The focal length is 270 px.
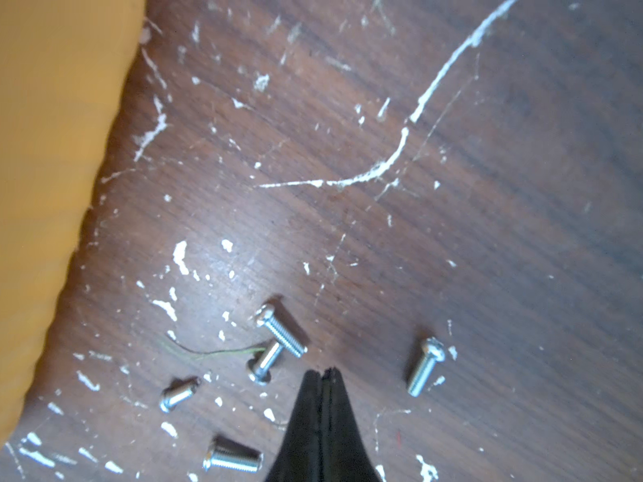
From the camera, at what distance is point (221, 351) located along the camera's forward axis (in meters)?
0.113

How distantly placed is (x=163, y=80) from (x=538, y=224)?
5.45 inches

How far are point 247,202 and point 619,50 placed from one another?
0.419ft

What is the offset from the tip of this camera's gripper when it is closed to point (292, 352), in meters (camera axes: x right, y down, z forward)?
(-0.010, -0.007, 0.013)

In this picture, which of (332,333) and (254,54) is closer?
(254,54)

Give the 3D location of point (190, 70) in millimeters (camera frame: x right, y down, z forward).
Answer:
(-44, -53, 88)

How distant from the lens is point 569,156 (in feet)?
0.303

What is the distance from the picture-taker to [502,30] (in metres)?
0.084

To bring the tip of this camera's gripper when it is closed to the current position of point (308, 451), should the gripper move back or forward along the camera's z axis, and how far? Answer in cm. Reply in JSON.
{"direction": "back", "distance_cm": 3.3}

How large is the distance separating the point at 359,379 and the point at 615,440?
11.2 cm

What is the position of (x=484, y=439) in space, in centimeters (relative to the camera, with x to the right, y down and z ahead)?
(7.1, 8.0, 12.0)

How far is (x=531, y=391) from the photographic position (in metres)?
0.114

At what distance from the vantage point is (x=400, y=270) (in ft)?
0.338

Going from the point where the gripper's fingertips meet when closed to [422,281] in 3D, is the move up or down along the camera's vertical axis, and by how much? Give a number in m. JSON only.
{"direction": "up", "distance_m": 0.035}

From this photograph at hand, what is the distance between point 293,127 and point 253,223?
0.114 feet

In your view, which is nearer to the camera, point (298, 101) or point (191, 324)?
point (298, 101)

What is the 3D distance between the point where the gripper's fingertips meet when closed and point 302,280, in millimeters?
37

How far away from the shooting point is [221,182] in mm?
97

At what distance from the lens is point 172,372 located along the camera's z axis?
116 mm

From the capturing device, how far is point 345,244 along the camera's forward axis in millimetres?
101

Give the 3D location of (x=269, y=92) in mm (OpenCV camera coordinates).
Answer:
(-17, -46, 89)

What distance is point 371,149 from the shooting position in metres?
0.093

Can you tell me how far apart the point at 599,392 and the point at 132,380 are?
196 mm

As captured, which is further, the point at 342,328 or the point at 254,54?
the point at 342,328

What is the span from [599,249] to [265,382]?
0.136 meters
